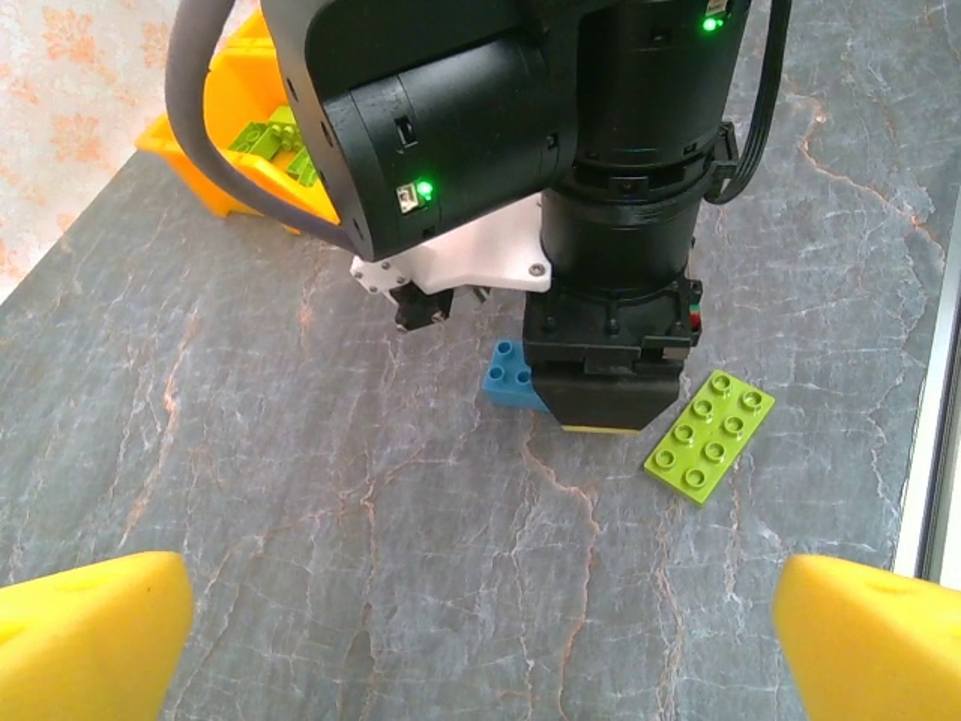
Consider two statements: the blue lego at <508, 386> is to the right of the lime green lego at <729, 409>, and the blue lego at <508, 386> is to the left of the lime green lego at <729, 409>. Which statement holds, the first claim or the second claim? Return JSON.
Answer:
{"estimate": "the second claim"}
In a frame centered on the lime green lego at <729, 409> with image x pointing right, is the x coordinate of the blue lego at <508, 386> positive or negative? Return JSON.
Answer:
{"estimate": "negative"}
